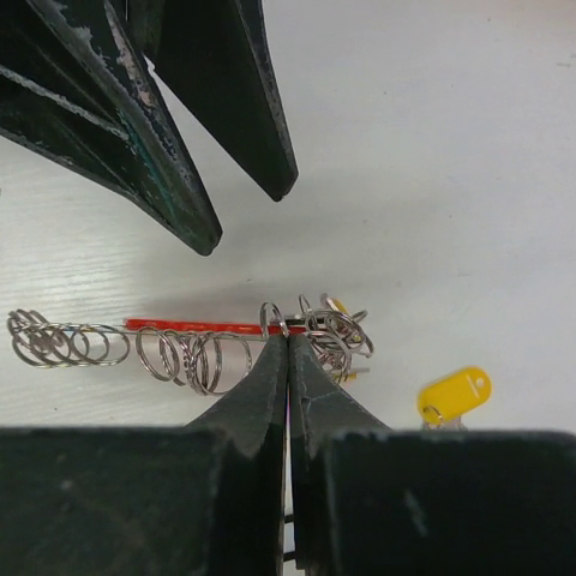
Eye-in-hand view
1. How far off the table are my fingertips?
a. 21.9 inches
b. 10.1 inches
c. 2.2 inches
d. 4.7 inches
d
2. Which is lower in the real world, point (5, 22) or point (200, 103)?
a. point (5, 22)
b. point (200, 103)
b
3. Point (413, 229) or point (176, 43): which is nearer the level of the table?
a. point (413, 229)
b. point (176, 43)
a
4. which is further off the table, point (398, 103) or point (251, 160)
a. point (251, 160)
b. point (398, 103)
a
